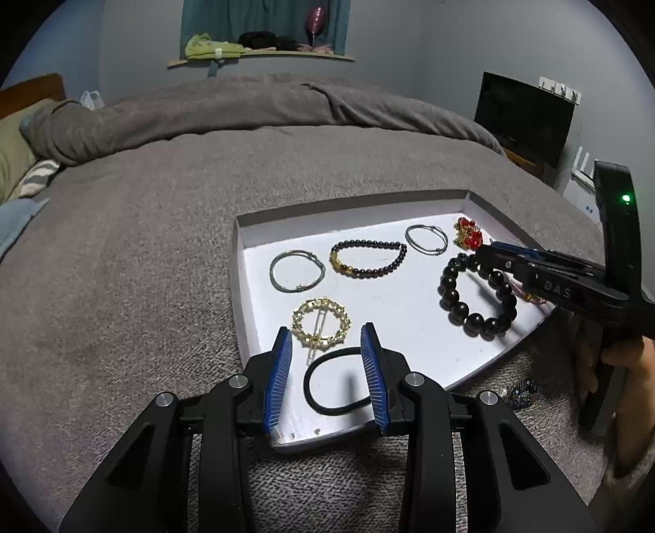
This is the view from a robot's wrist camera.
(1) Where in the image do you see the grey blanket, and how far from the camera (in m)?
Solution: 164,254, 0.21 metres
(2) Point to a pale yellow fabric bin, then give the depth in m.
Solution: I can't find the pale yellow fabric bin in this picture.
